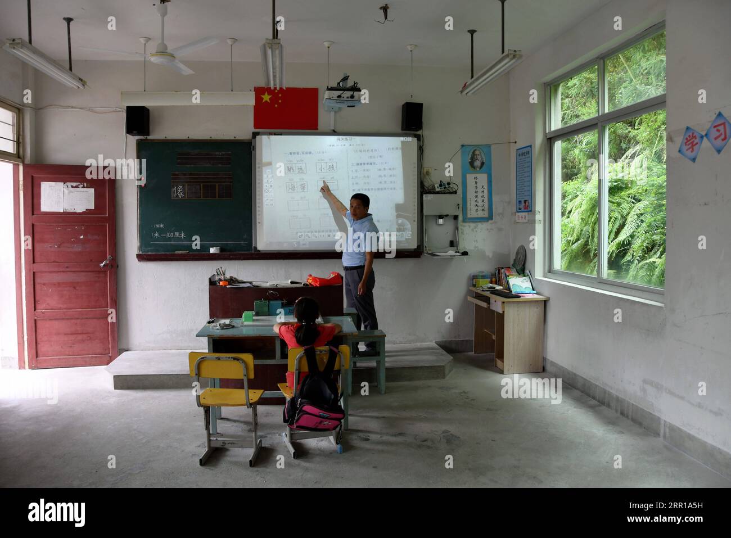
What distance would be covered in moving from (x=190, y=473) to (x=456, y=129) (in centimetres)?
472

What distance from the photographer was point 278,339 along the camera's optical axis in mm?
4141

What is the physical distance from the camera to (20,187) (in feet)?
18.6

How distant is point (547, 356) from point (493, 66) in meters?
2.95

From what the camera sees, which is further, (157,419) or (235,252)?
(235,252)

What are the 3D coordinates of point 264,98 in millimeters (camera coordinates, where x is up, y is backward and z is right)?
(1920, -6008, -1138)

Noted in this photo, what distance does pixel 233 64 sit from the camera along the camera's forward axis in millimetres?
5973

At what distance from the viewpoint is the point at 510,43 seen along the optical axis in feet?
17.7

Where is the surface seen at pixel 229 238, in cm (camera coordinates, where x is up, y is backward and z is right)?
(34, -602, -154)

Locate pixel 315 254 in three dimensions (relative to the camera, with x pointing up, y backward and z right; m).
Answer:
(0.17, -6.10, -0.57)

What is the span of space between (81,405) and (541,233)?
4.80 meters

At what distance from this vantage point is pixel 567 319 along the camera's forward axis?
5184 mm

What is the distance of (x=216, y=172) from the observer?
19.6 feet

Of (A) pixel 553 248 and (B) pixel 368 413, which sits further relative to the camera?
(A) pixel 553 248

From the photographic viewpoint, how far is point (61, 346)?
19.1 ft

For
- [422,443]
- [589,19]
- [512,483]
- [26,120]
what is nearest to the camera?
[512,483]

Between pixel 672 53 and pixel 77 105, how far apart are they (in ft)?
18.7

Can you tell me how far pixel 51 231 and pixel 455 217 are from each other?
4504 mm

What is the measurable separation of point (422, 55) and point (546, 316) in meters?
3.14

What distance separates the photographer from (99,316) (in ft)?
19.4

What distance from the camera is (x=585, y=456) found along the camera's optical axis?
11.7ft

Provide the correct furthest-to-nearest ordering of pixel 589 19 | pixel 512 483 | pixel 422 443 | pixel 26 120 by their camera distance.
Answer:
pixel 26 120
pixel 589 19
pixel 422 443
pixel 512 483

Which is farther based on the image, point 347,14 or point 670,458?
point 347,14
